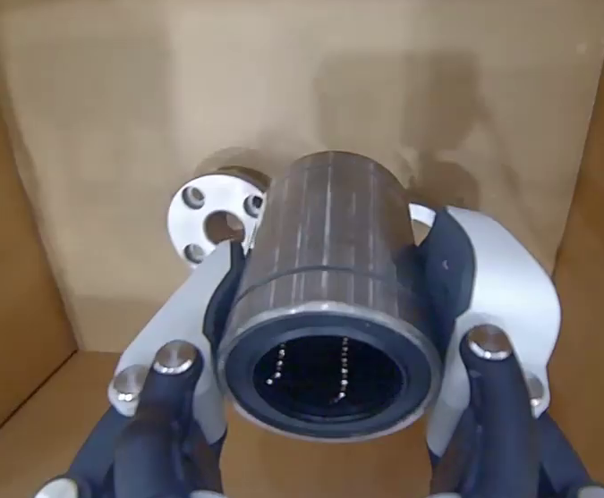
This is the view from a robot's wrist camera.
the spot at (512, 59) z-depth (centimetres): 17
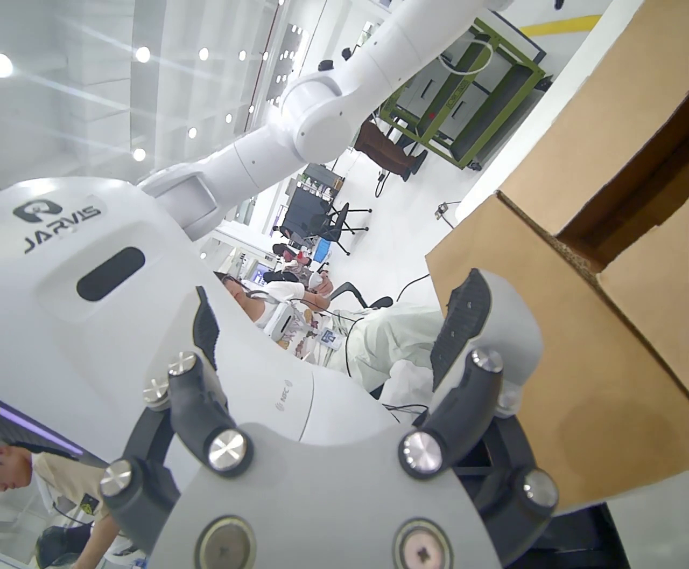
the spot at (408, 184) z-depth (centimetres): 297
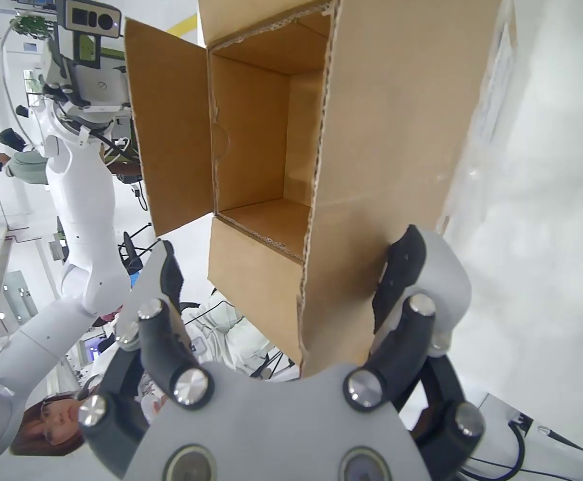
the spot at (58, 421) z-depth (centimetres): 62
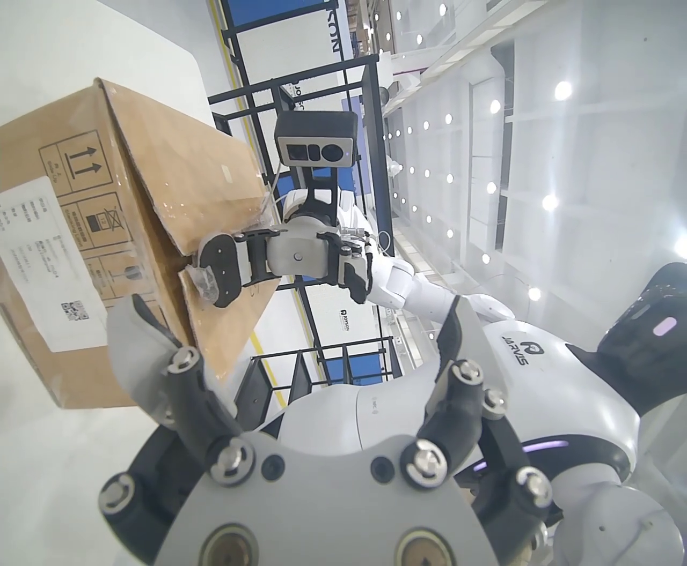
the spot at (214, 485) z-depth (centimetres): 5
